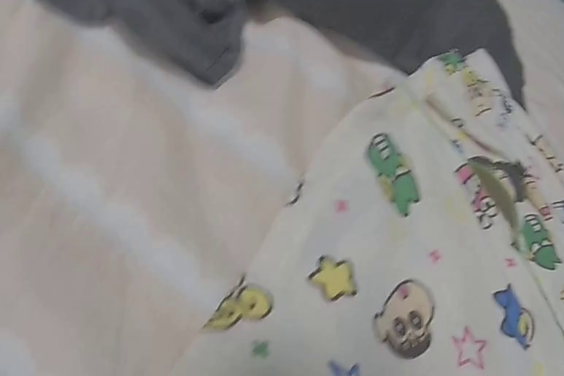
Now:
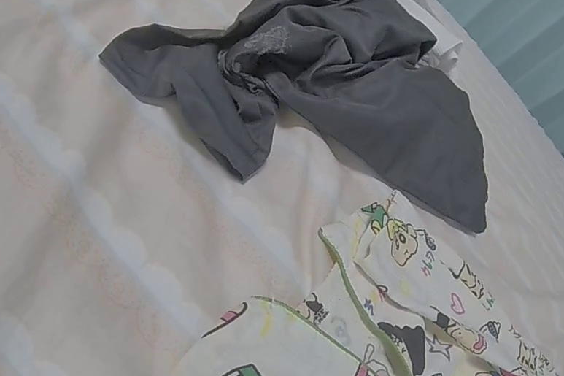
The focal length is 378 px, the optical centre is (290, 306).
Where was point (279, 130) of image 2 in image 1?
[254, 25]
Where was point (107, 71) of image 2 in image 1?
[42, 6]
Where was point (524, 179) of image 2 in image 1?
[562, 66]
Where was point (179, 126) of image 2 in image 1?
[129, 42]
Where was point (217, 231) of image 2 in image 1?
[188, 148]
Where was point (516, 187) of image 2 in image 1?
[555, 73]
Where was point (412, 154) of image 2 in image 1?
[423, 32]
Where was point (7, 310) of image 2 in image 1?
out of view
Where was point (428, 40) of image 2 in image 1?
out of view
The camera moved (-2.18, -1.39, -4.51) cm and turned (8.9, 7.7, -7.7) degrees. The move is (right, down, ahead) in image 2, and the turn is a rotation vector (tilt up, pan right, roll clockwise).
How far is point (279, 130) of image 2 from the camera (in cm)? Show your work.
Match in image 1: (254, 25)
Lens distortion: too large to triangulate
Depth by eye ≈ 27.6 cm
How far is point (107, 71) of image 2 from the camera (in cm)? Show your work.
Match in image 1: (42, 6)
Lens distortion: too large to triangulate
Depth by eye ≈ 21.9 cm
